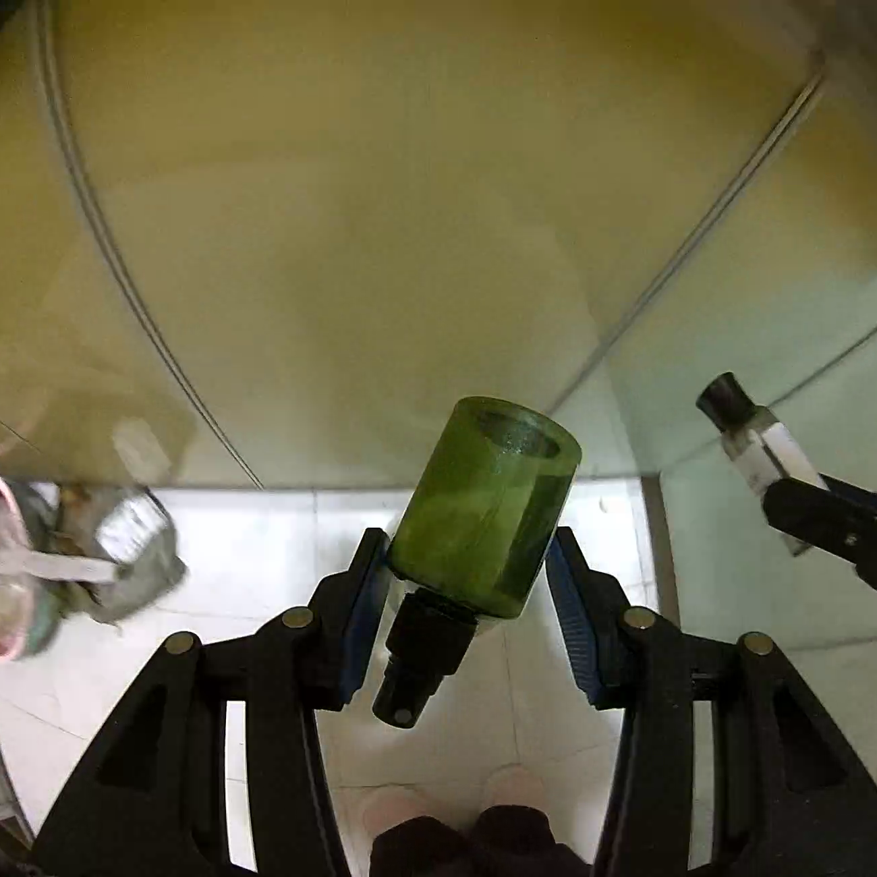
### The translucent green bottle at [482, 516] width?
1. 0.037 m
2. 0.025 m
1. 0.037 m

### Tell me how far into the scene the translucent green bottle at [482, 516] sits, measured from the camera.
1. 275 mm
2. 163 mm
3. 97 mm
3. 97 mm

